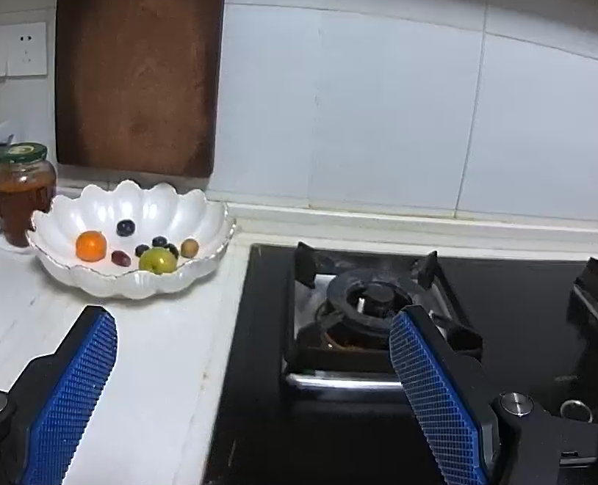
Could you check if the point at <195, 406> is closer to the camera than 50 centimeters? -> yep
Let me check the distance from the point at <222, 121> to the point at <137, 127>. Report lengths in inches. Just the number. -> 5.2
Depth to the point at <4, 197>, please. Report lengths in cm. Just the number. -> 55.5
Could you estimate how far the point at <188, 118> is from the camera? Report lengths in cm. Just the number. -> 64.0
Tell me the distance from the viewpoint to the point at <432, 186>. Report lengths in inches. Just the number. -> 28.6
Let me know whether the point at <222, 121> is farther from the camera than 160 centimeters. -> nope
